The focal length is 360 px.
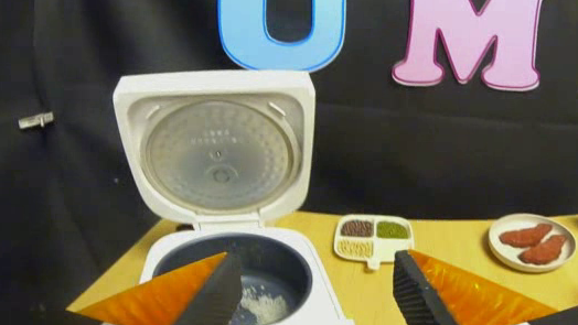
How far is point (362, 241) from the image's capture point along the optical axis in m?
0.670

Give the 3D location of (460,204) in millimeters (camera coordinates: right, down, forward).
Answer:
(418, 134, 800)

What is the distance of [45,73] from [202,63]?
0.458 m

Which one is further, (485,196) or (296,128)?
(485,196)

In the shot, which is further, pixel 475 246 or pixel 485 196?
pixel 485 196

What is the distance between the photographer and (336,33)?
657 mm

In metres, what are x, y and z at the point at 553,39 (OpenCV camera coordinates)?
(0.577, -0.276, 0.564)

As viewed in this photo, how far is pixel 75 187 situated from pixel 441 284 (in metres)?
1.028

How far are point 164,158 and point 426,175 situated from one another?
591mm

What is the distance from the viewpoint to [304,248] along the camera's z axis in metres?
0.476

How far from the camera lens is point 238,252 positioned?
0.502 meters

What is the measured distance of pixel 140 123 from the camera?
0.383 metres

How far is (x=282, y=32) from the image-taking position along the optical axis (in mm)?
669

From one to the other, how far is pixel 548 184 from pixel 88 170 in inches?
47.25

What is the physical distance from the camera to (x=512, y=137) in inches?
27.20

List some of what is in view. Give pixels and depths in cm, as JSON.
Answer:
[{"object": "rice cooker", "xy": [250, 311], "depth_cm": 46.7}]

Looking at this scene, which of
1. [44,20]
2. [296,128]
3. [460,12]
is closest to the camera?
[296,128]

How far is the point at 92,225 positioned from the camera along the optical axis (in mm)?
947
